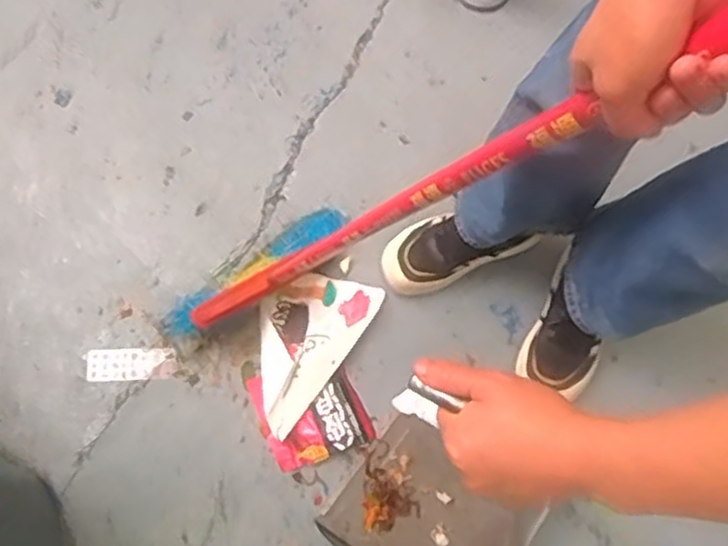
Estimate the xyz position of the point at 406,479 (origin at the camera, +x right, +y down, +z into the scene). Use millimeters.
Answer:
(61, 302, 1071)

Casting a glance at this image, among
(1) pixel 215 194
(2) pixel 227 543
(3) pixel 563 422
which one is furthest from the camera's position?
(1) pixel 215 194

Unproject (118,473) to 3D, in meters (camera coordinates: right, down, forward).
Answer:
(-0.372, 0.303, 1.080)

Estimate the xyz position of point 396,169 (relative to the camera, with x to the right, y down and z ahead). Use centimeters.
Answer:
(5.3, -17.4, 123.1)

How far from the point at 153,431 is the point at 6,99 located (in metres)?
0.653

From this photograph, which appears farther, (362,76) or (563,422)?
(362,76)

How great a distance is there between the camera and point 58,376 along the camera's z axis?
43.63 inches

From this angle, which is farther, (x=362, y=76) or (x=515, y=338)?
(x=362, y=76)

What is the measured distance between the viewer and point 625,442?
1.333ft

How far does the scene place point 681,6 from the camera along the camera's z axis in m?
0.354

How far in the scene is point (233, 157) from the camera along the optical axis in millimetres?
1223

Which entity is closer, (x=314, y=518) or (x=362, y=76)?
(x=314, y=518)

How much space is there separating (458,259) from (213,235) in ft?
1.305

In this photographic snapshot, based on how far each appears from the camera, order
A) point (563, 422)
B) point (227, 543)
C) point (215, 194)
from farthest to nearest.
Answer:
point (215, 194)
point (227, 543)
point (563, 422)

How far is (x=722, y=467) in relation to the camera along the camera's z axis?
0.350 meters

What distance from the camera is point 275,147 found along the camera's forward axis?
122.9 cm

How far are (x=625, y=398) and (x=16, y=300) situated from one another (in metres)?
0.973

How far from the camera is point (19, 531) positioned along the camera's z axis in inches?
39.24

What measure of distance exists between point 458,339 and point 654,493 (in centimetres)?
74.5

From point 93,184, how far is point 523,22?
0.805 meters

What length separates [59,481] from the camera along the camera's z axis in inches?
42.14

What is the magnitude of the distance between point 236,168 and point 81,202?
0.270 meters

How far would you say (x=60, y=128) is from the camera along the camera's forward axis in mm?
1239
